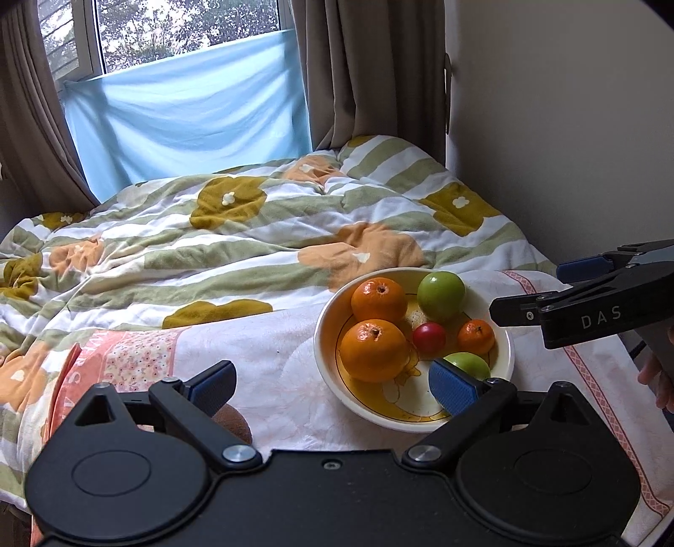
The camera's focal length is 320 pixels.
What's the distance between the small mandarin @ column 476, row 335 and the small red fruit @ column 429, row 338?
5 centimetres

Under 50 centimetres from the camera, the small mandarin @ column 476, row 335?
yes

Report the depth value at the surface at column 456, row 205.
83 centimetres

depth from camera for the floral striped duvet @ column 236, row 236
81 centimetres

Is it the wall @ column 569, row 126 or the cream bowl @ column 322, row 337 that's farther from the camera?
the wall

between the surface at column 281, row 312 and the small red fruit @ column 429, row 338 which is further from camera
the surface at column 281, row 312

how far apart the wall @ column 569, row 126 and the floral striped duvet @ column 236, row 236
100 centimetres

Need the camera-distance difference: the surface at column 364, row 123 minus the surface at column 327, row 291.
42 centimetres

